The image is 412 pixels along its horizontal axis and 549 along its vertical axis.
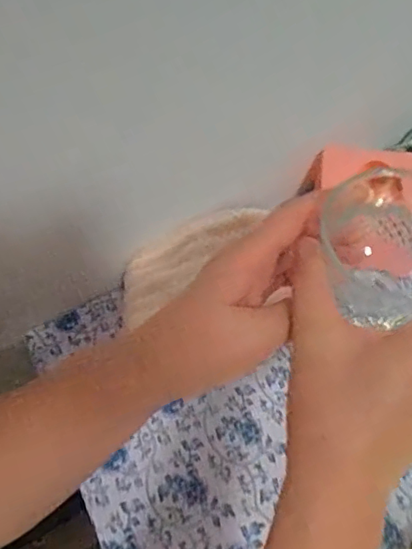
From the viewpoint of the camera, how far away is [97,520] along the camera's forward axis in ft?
1.416

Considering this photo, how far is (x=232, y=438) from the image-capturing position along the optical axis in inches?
17.73

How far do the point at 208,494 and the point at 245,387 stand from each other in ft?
0.285

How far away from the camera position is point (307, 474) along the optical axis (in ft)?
0.725

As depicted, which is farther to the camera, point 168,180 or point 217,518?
point 168,180

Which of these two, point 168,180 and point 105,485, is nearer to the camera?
point 105,485

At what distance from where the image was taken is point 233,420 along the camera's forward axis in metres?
0.459

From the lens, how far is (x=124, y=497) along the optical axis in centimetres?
43.7

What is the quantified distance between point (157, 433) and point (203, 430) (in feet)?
0.123

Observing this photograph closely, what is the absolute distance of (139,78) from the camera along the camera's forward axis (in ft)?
1.293

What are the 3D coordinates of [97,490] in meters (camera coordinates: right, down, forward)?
(-0.079, 0.163, 0.443)

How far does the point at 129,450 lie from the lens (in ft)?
1.490

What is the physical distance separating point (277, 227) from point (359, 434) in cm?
9.8

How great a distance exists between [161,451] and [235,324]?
0.247m

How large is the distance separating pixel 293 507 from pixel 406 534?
0.777ft

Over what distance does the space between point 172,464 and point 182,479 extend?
0.046ft

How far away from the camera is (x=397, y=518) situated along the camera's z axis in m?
0.408

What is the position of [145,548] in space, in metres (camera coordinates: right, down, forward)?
(-0.040, 0.196, 0.418)

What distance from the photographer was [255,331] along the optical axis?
0.786 ft

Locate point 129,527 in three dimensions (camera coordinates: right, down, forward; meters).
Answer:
(-0.052, 0.184, 0.426)
